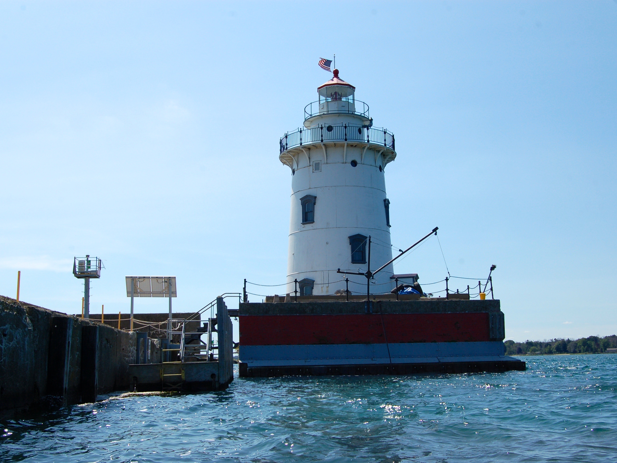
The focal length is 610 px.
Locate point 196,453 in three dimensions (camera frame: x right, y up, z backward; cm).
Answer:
(-184, -366, -999)

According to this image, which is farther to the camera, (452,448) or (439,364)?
(439,364)

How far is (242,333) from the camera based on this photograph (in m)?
25.3

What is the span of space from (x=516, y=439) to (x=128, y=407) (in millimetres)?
9313

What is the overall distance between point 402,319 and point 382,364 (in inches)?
85.8

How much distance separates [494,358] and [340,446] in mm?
17984

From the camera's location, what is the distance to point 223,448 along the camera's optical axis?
10358 mm

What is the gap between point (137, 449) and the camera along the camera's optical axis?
1009 centimetres

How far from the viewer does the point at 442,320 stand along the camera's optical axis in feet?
86.0

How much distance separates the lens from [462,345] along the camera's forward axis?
2630 centimetres

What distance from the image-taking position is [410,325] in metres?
25.9

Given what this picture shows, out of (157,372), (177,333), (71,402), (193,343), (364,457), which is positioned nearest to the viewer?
(364,457)

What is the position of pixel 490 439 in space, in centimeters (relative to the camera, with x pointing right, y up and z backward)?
(325, -372, -1082)

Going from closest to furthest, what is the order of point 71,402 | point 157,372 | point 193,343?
point 71,402 < point 157,372 < point 193,343

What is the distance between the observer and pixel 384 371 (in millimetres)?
24861

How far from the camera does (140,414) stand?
548 inches

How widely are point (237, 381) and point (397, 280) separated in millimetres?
11051

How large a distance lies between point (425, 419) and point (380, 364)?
1205cm

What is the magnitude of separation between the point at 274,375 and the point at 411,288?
882cm

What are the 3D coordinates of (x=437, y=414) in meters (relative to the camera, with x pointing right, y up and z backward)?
(2.88, -4.10, -13.55)

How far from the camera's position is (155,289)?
25.7 metres

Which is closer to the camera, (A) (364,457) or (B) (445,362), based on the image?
(A) (364,457)

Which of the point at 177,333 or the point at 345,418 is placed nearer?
the point at 345,418
